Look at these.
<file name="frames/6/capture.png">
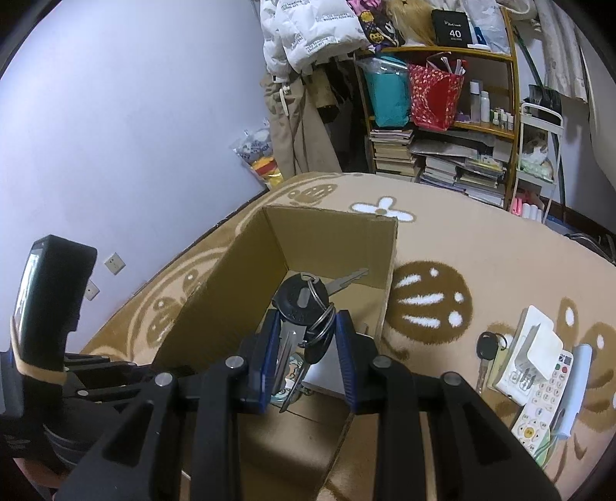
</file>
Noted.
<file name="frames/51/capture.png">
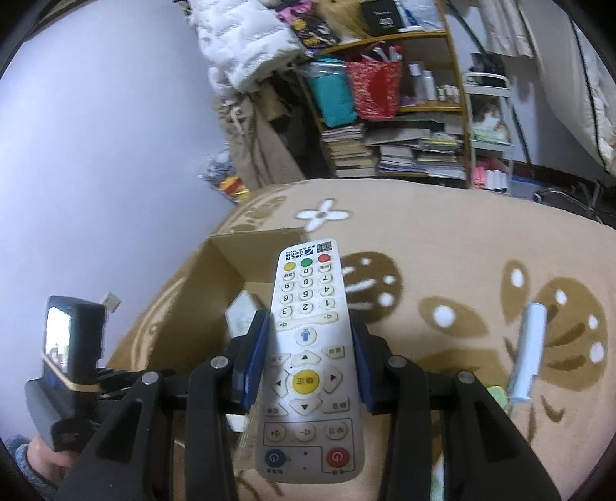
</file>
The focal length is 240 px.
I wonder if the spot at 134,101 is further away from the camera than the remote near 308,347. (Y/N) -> Y
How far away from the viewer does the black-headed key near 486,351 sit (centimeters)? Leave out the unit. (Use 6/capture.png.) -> 18.0
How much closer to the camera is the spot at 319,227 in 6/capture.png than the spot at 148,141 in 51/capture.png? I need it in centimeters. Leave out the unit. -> 66.6
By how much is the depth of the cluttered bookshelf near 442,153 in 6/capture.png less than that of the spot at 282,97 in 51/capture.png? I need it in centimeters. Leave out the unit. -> 16.9
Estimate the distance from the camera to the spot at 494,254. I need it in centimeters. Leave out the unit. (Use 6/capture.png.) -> 25.9
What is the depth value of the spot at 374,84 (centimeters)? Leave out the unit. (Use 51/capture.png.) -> 68.2
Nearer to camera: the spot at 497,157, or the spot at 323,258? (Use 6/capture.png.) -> spot at 323,258
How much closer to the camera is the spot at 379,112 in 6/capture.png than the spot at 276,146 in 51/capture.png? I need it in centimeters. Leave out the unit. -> 24.1
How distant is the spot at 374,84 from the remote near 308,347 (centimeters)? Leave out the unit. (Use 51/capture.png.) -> 92.1
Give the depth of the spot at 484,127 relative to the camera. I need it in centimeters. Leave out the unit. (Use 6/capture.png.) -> 64.0
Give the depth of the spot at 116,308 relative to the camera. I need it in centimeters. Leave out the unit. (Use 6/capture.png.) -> 94.4
